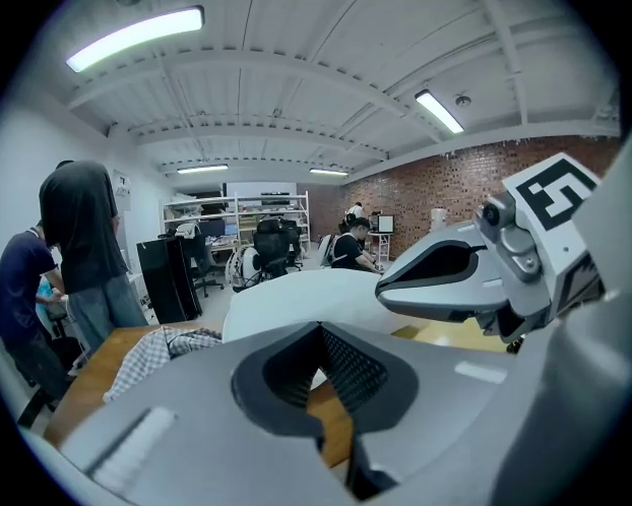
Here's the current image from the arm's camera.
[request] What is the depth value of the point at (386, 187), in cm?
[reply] 372.5
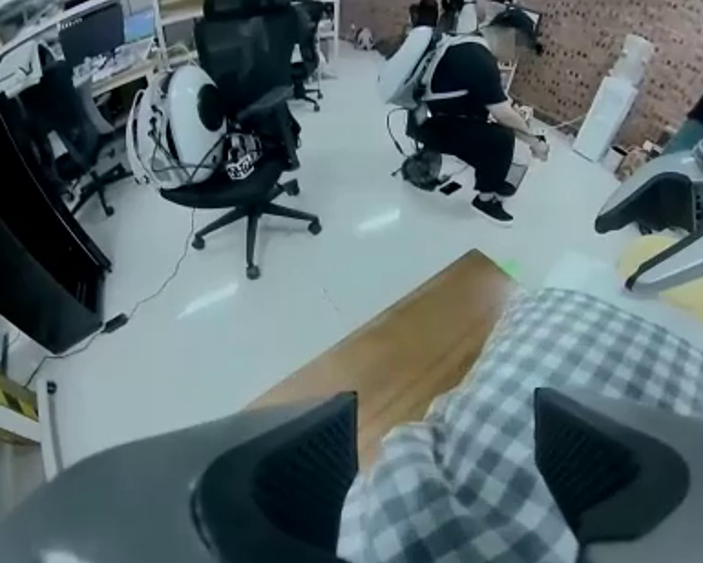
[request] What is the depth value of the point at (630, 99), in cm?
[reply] 127.7
